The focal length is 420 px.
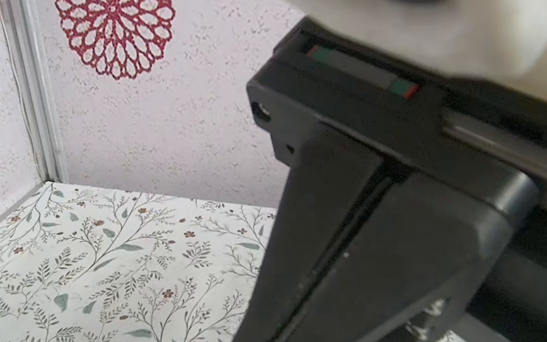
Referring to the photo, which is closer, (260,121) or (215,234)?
(260,121)

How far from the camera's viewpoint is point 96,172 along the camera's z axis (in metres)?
0.793

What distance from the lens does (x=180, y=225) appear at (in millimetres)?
637

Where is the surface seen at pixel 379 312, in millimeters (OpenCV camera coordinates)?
(21, 28, 93)

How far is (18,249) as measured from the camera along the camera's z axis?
1.817 feet

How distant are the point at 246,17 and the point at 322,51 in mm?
571

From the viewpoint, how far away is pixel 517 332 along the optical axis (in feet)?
0.413

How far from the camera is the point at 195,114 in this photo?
0.727 m

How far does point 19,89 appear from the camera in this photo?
27.84 inches

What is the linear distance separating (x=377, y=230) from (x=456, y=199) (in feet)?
0.051

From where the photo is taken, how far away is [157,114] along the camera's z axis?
0.734 m

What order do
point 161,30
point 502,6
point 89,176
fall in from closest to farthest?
point 502,6 → point 161,30 → point 89,176

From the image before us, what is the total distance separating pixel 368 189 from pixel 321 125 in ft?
0.064

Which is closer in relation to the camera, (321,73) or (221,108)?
(321,73)

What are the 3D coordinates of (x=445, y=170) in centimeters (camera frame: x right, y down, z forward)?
(3.4, 0.1, 9.8)

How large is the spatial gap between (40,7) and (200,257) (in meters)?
0.482

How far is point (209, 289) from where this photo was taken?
519 mm

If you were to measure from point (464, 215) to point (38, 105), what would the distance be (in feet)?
2.629

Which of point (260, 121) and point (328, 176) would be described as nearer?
point (328, 176)

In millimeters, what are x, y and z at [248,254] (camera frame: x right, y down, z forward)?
(-39, 110, 588)

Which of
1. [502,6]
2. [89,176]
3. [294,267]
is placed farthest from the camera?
[89,176]

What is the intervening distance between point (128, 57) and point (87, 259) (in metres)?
0.331

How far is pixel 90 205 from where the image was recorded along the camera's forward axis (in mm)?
673
